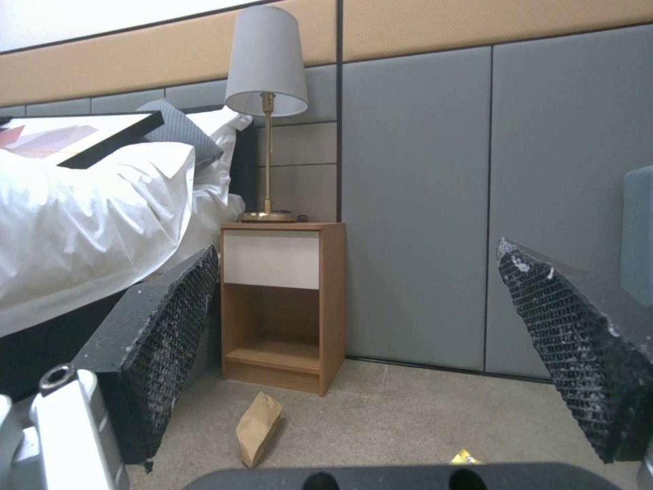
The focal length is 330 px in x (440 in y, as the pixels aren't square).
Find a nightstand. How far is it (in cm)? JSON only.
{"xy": [281, 307], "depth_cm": 141.1}
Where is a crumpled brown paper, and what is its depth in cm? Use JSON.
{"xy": [257, 427], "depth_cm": 80.1}
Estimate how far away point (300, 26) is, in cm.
134.4
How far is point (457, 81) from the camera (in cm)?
118.6
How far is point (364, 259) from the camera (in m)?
1.31
